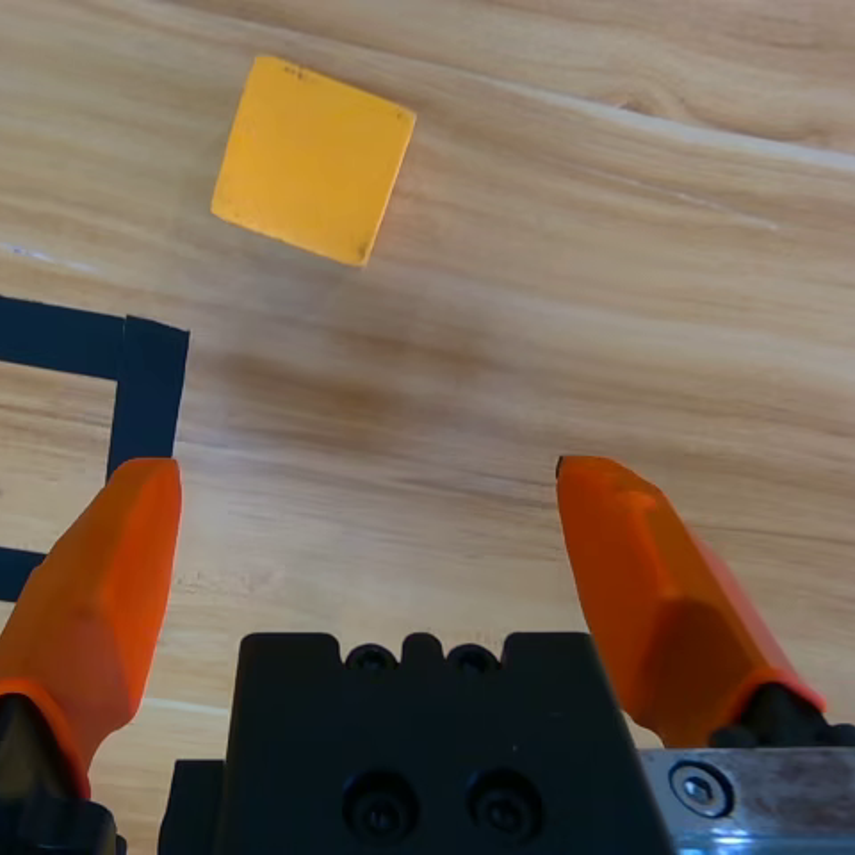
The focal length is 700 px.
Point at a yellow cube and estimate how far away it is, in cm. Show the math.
Pixel: (312, 155)
Edge pixels: (231, 133), (392, 189)
Span in pixels = √((392 − 231)² + (189 − 133)²) = 170 px
Actual span ≈ 4.0 cm
Depth = focal length × actual span / span in pixels = 700 × 4.0 / 170 = 16.5 cm
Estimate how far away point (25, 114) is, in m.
0.196
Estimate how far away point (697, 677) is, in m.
0.103
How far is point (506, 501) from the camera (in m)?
0.230
